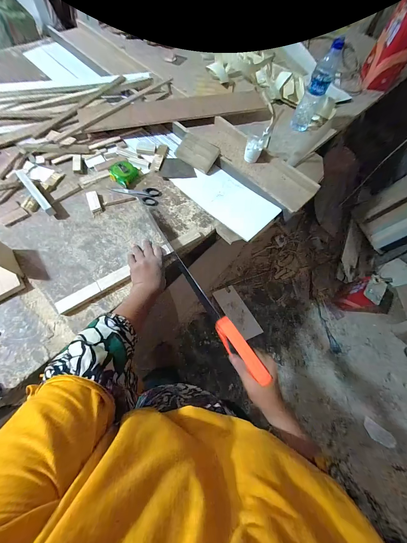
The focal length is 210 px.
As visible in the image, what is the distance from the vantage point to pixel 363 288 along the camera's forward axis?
126.9 centimetres

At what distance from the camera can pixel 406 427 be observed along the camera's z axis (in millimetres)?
1125

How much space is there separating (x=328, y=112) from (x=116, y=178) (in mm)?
795

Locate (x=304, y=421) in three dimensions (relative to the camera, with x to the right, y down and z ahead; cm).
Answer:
(54.9, 81.3, 112.0)

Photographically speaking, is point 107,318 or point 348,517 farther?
point 107,318

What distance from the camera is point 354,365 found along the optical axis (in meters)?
1.258

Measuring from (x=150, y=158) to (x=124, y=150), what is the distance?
3.58 inches

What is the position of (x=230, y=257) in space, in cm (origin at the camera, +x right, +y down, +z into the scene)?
(18.8, -10.1, 143.6)

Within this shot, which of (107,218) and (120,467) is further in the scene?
(107,218)

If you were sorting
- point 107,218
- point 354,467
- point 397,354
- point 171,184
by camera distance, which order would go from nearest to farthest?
point 107,218 → point 171,184 → point 354,467 → point 397,354

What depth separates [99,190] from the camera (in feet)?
1.967

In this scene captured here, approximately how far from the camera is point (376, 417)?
114.7 cm

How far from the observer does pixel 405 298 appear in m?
1.436

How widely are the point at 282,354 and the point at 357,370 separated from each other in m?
0.466

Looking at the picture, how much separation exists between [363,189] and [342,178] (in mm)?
218

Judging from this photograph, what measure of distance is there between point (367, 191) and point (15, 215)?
2.053 meters

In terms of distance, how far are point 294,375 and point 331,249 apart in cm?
91.8

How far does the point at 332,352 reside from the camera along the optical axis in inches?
50.74

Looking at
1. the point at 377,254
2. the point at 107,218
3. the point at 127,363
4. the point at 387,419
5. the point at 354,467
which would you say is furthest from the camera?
the point at 377,254

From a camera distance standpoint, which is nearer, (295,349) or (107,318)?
(107,318)

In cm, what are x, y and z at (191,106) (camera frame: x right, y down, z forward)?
(-4.1, -56.0, 70.0)

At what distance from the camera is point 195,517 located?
15.3cm

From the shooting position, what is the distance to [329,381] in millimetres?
1201
